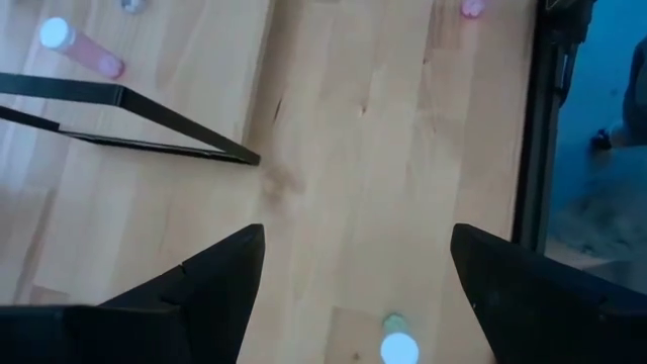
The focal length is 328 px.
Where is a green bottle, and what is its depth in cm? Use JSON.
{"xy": [397, 343], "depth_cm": 22.9}
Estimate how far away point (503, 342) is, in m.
0.079
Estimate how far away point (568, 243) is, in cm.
95.3
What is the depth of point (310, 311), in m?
0.303
